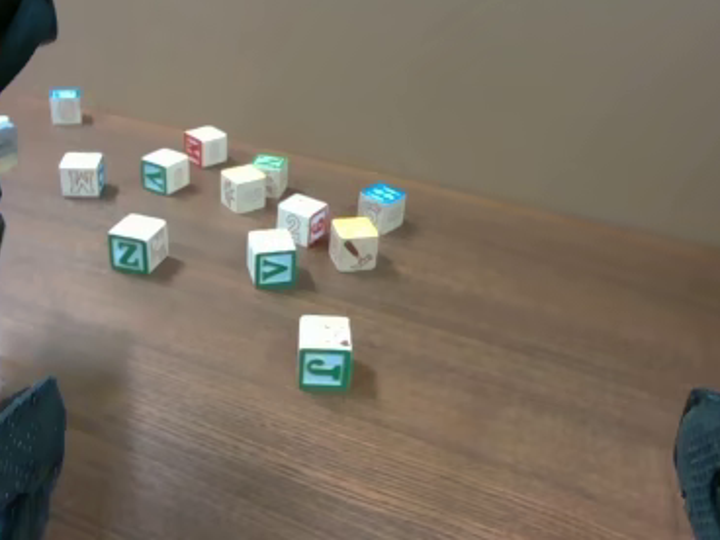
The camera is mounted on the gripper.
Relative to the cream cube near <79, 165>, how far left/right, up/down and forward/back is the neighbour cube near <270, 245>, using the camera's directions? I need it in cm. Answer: 17.7 right; 5.9 down; 9.2 back
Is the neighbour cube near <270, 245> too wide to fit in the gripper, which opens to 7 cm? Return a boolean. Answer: false
